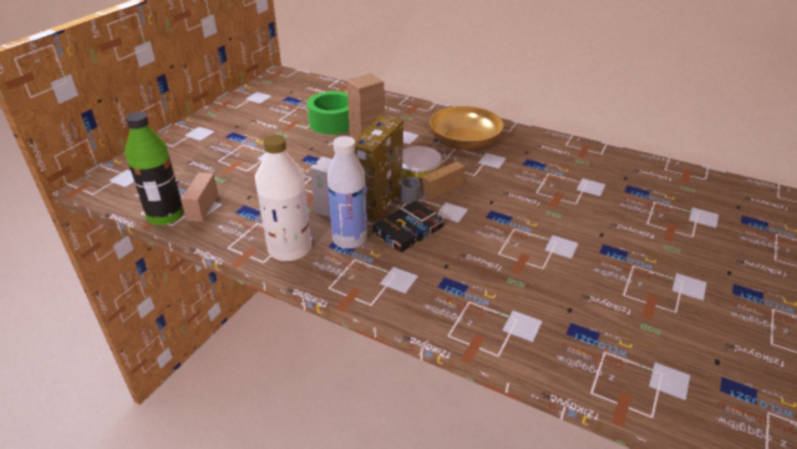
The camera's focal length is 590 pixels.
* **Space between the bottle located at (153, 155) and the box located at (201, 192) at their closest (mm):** 13 millimetres
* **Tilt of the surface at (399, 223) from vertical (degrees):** 90°
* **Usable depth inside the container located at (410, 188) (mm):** 29 millimetres
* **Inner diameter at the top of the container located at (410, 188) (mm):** 30 millimetres
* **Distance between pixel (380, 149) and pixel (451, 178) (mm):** 174 millimetres
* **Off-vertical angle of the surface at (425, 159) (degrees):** 90°
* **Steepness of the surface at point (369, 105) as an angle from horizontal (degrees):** 90°
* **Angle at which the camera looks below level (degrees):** 38°
